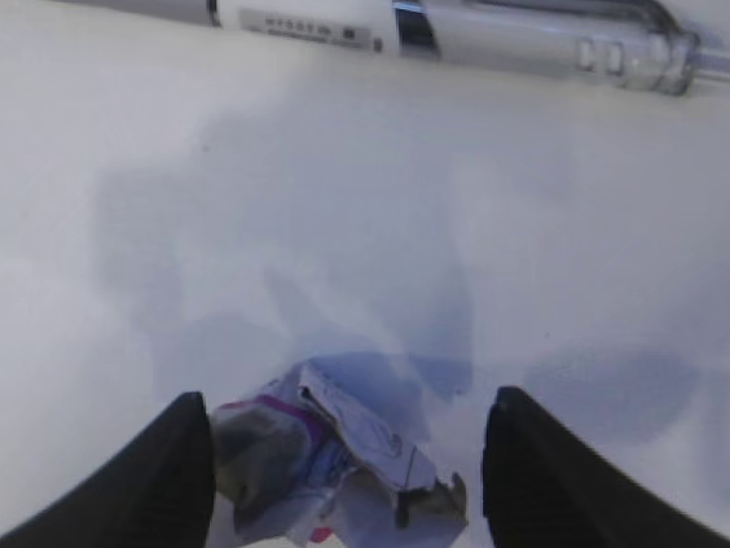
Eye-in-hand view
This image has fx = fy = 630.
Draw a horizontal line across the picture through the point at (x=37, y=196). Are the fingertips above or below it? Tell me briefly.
The fingertips appear below the point at (x=37, y=196) in the picture.
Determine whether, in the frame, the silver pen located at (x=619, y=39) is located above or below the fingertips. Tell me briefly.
The silver pen located at (x=619, y=39) appears above the fingertips in the frame.
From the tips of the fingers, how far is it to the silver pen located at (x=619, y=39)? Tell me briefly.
Measured from the fingertips, the silver pen located at (x=619, y=39) is 8.1 centimetres away.
